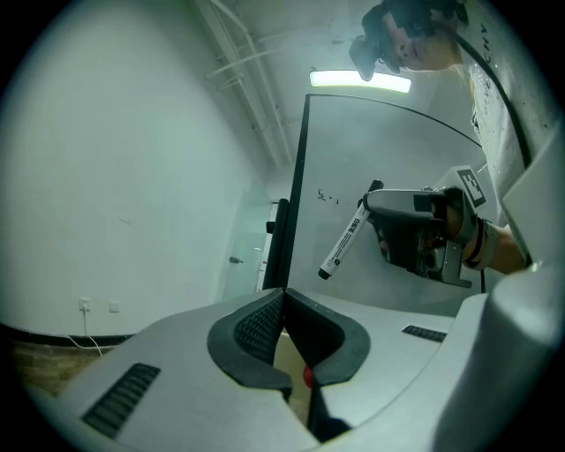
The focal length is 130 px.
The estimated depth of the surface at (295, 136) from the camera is 2.42 meters.
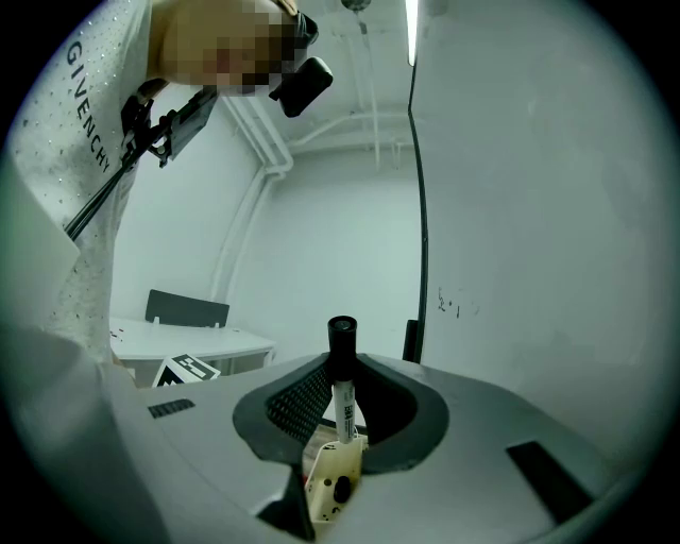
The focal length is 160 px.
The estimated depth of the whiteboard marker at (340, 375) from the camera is 0.10 meters.
